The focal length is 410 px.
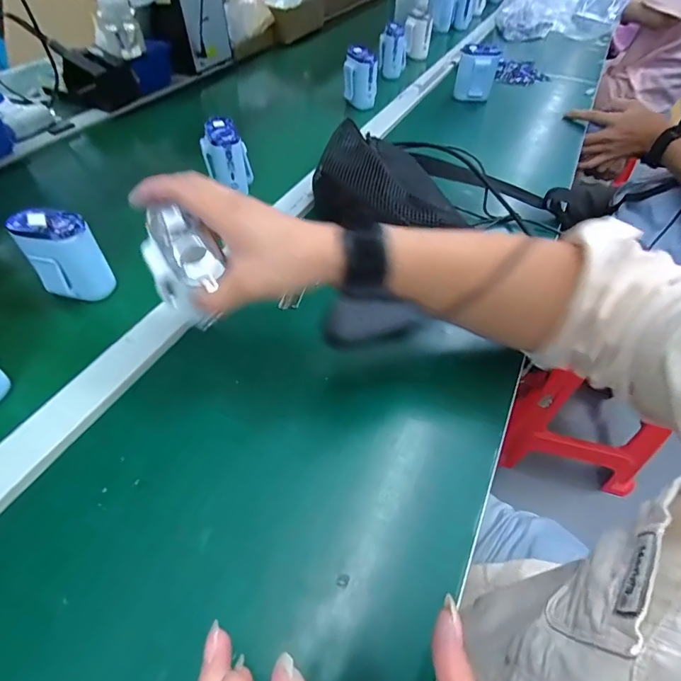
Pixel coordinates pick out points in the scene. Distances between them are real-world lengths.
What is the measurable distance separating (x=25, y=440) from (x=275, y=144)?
106.6 centimetres

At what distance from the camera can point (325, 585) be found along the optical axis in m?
0.26

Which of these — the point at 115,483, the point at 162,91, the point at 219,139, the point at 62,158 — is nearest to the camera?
the point at 115,483

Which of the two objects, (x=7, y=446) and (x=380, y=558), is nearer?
(x=380, y=558)

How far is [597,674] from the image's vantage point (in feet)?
0.61

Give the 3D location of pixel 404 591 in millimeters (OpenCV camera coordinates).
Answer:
(40, 156, 256)

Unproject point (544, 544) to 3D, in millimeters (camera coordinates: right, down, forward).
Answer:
(216, 216, 435)

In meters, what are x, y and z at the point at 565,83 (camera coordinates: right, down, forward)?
(0.477, -0.545, 0.870)

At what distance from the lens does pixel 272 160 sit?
118.2 cm

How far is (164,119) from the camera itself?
2.877 ft

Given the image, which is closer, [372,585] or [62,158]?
[372,585]

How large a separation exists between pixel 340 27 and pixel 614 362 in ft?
4.36

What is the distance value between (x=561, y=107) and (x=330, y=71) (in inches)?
30.24

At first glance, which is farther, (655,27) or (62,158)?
(655,27)

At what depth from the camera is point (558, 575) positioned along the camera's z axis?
1.196 feet

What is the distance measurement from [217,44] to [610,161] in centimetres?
80.2

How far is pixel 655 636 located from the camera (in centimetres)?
17.8

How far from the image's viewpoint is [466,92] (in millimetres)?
775

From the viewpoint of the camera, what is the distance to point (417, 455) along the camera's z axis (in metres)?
0.31

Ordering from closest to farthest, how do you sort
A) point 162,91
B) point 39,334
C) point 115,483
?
point 115,483 < point 39,334 < point 162,91

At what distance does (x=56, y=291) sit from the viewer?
0.40 metres

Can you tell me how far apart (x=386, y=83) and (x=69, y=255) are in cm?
77.4

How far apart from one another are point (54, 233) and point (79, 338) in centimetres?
10.3
